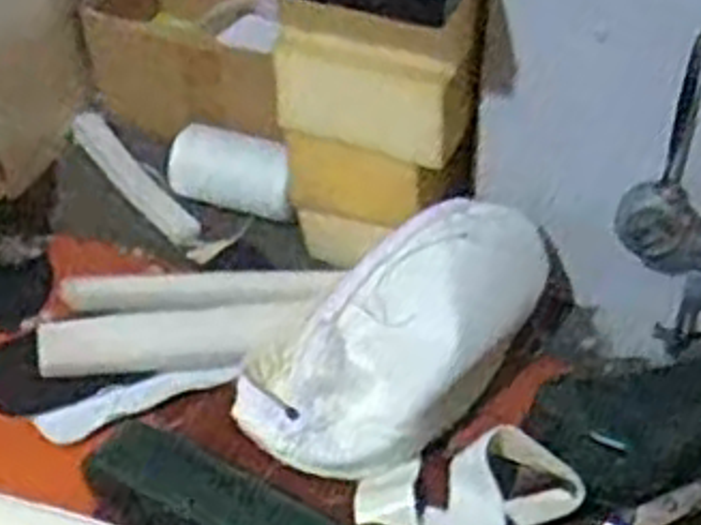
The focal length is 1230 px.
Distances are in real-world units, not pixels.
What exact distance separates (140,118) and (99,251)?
0.547 ft

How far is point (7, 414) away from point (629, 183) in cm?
55.9

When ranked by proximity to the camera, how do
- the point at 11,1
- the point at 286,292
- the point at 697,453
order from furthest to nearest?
the point at 11,1, the point at 286,292, the point at 697,453

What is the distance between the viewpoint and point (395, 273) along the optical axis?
102.7 centimetres

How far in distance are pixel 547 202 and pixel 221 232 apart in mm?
315

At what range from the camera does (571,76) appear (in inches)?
38.92

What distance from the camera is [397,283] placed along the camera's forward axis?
1.025 metres

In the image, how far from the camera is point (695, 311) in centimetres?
109.2

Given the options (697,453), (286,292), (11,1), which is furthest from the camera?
(11,1)

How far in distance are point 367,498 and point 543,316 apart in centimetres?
26.5

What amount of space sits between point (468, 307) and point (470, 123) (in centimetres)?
15.2

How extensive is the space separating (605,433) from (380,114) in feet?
1.031

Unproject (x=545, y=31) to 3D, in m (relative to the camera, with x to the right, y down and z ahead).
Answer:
(0.152, -0.179, 0.963)

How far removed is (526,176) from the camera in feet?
3.471

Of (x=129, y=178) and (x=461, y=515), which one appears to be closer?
(x=461, y=515)

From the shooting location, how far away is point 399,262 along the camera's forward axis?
1.029 metres

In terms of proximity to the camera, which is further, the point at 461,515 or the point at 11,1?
the point at 11,1

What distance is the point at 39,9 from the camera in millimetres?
1208

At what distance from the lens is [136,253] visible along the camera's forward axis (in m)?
1.176

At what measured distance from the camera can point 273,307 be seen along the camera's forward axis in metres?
1.043

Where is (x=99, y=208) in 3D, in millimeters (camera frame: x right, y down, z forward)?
(-238, -50, 1185)

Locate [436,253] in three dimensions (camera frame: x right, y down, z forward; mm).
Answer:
(72, -6, 1026)
